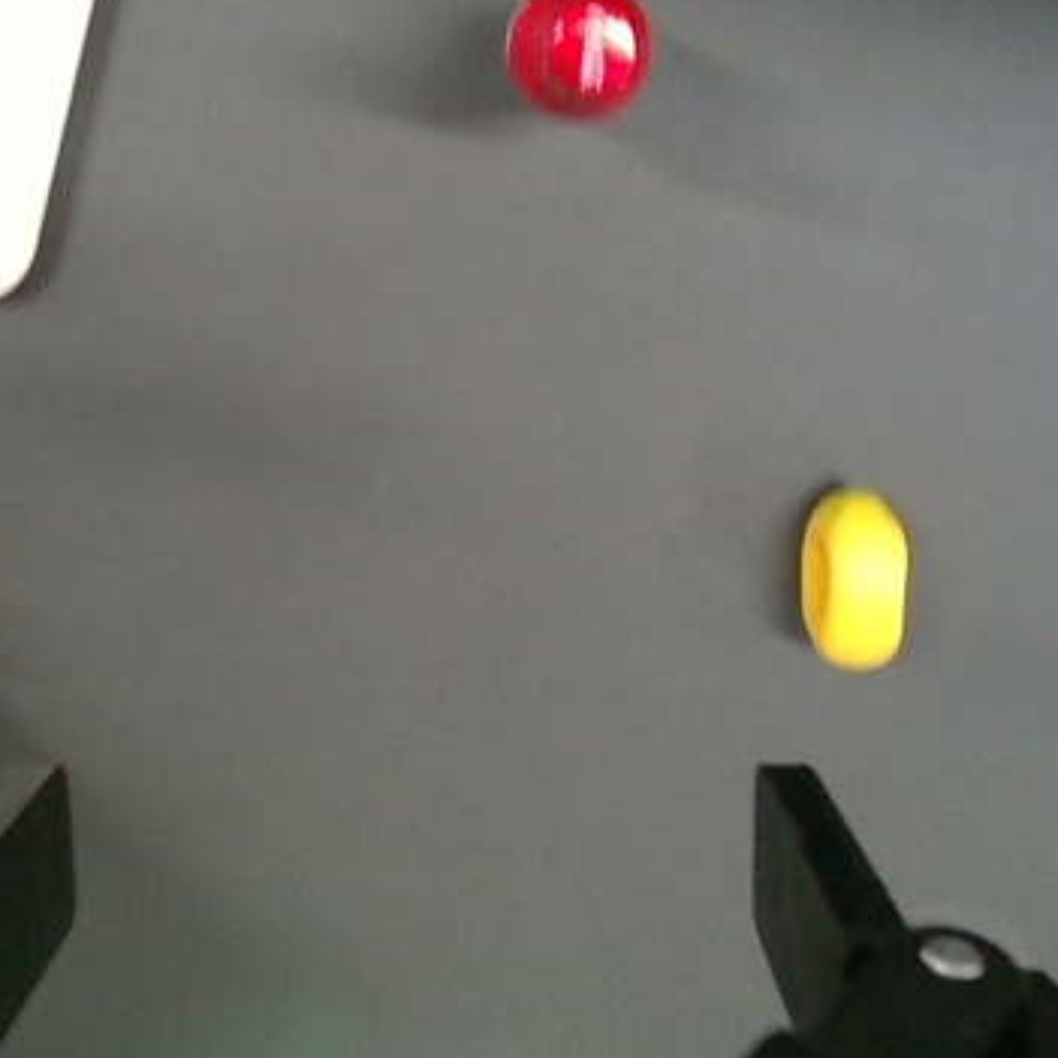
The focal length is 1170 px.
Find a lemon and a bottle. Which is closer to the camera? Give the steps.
Lemon: at (854, 577), depth ≈ 52.1 cm
Bottle: at (574, 49), depth ≈ 34.0 cm
Depths: 34.0 < 52.1
Closer to the camera: bottle
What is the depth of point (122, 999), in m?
0.657
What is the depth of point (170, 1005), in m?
0.656
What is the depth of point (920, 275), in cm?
52.9
